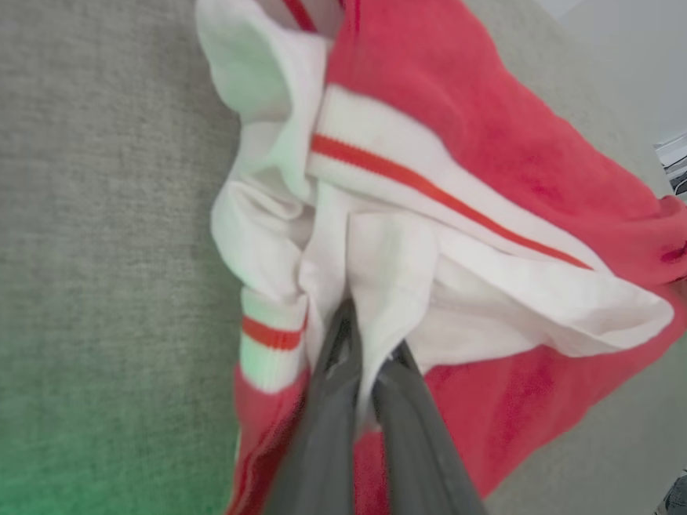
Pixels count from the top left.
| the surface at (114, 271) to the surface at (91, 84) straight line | 48 millimetres |
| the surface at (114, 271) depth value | 89 millimetres |
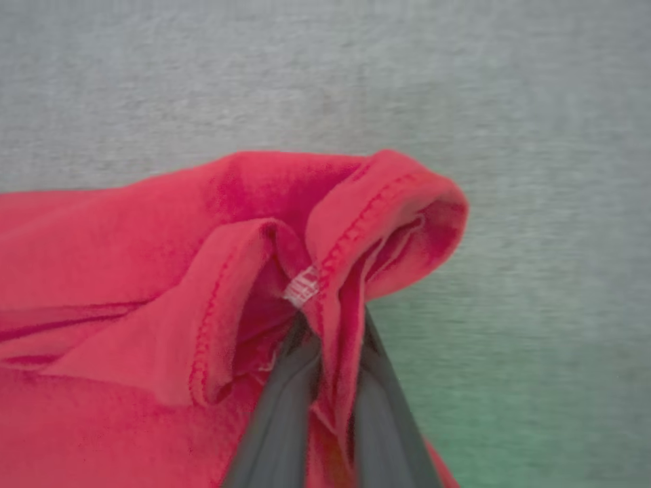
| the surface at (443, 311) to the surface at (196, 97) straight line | 136 millimetres |
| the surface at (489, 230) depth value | 127 millimetres |
